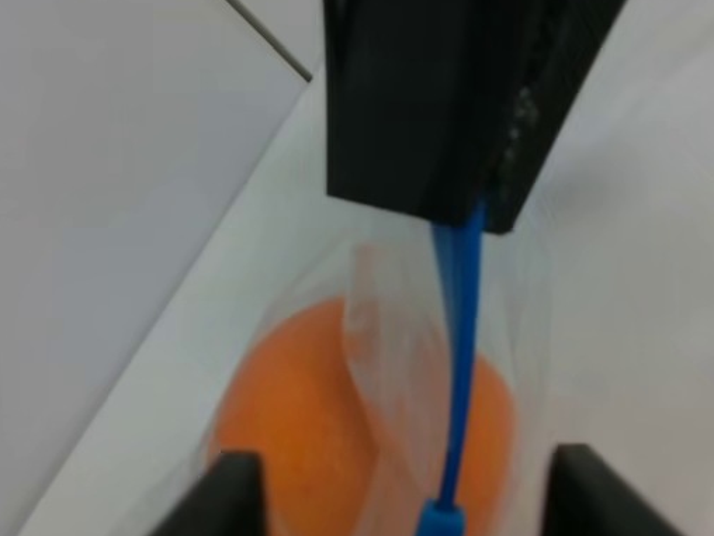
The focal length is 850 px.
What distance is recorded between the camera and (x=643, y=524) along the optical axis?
9.5 centimetres

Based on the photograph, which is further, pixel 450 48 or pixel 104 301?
pixel 104 301

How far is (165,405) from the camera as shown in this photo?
43.3cm

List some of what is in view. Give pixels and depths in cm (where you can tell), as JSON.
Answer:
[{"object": "bag", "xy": [392, 381]}, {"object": "orange fruit", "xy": [295, 424], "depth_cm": 22.6}, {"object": "blue zip strip", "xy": [461, 339]}]

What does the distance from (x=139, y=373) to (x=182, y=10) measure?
20.5cm

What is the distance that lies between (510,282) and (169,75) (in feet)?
0.851

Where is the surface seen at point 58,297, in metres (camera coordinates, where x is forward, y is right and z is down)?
(0.446, -0.153, 0.015)

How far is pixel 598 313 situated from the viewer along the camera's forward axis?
0.288 metres

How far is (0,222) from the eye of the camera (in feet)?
1.392

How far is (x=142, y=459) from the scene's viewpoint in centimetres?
42.0

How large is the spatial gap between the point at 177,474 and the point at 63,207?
0.152m

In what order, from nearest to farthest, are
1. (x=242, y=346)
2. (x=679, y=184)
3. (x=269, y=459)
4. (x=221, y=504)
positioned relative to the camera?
1. (x=221, y=504)
2. (x=269, y=459)
3. (x=679, y=184)
4. (x=242, y=346)

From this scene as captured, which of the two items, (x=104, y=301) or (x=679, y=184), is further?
(x=104, y=301)

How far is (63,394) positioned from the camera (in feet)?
1.490

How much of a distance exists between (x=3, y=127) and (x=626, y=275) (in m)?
0.304

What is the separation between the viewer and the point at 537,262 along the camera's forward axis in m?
0.318

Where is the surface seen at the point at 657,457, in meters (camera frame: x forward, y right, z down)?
(0.246, 0.088, 0.056)

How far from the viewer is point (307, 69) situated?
553 mm
